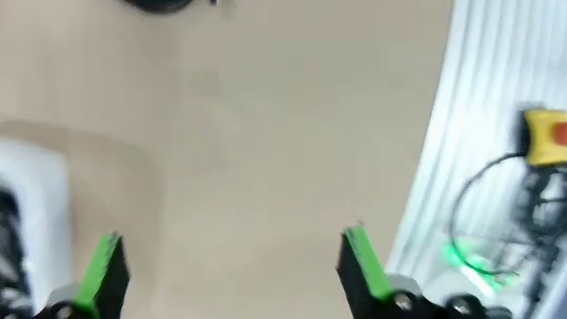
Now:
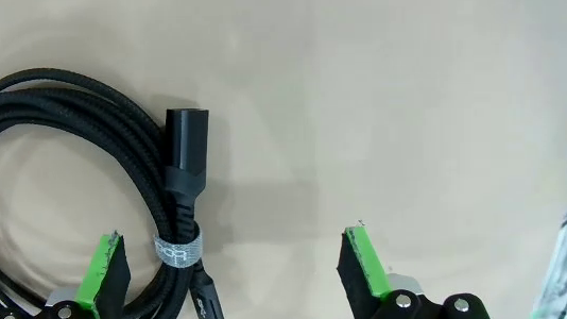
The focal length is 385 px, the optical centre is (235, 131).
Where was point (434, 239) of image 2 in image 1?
[339, 3]
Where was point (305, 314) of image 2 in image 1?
[261, 21]
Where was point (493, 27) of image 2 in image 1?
out of view
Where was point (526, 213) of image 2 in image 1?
[408, 19]
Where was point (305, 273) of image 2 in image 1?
out of view
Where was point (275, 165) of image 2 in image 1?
out of view
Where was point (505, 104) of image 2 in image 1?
out of view
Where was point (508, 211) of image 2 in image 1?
[392, 9]
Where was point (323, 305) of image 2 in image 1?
[272, 19]
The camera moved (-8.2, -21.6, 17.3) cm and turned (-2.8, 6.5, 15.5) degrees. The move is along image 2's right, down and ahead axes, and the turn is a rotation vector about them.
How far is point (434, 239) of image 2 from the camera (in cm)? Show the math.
In image 1: (339, 3)
Lens distortion: too large to triangulate
Depth ≈ 17.9 cm
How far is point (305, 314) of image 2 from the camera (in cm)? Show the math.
In image 1: (261, 21)
Lens distortion: too large to triangulate
Depth ≈ 18.3 cm
